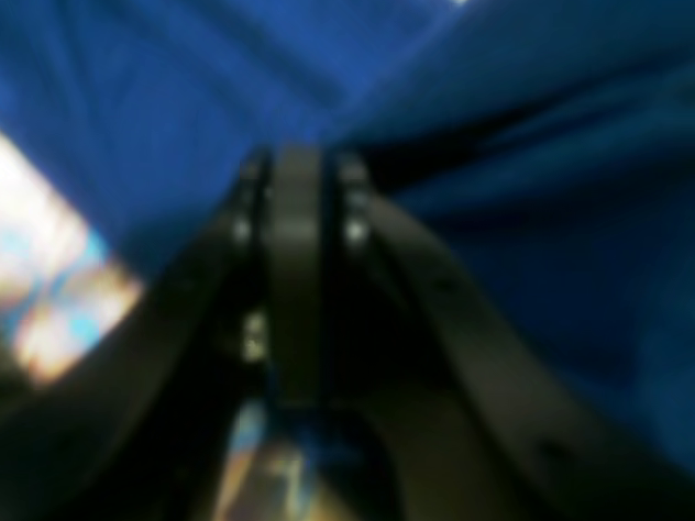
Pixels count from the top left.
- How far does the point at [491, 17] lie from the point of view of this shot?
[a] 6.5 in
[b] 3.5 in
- a
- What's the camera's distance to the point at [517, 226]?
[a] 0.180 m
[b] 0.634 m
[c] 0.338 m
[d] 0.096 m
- a
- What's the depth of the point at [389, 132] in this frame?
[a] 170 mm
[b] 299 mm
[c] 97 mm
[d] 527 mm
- a
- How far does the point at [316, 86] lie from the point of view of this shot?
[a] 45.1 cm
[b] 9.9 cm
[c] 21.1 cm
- c
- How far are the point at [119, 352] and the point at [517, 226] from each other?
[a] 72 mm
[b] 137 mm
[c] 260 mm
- b
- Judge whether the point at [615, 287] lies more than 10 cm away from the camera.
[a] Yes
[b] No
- a
